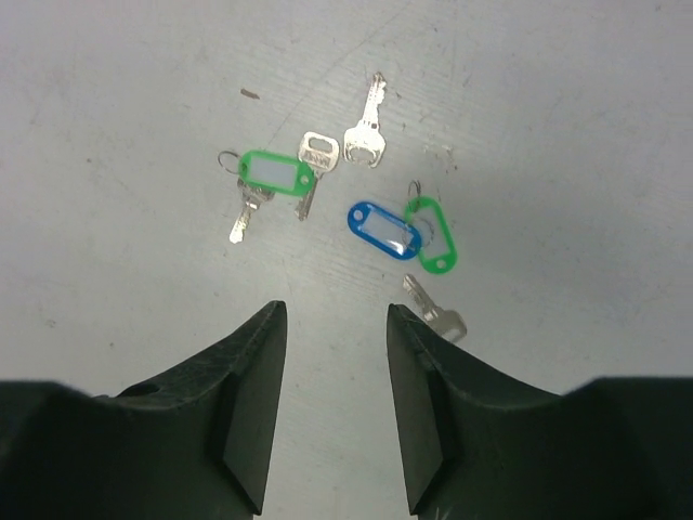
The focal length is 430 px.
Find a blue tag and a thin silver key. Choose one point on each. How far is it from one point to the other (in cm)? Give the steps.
Blue tag: at (379, 226), depth ≈ 26.0 cm
Thin silver key: at (441, 320), depth ≈ 26.8 cm
Offset across the image ≈ 7.0 cm
Depth offset = 26.8 − 26.0 = 0.8 cm
Straight-line distance = √(offset across the image² + depth offset²) = √(7.0² + 0.8²) = 7.0 cm
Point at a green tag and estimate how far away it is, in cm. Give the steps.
Location: (283, 173)
Opposite edges: (240, 165), (314, 181)
Apparent size = √((314 − 240)² + (181 − 165)²) = 76 px
Physical size ≈ 4.8 cm
Distance = focal length × physical size ÷ apparent size = 430 × 4.8 ÷ 76 = 27.2 cm
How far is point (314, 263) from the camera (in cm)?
27.4
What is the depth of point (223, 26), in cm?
25.3
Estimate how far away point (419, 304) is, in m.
0.268
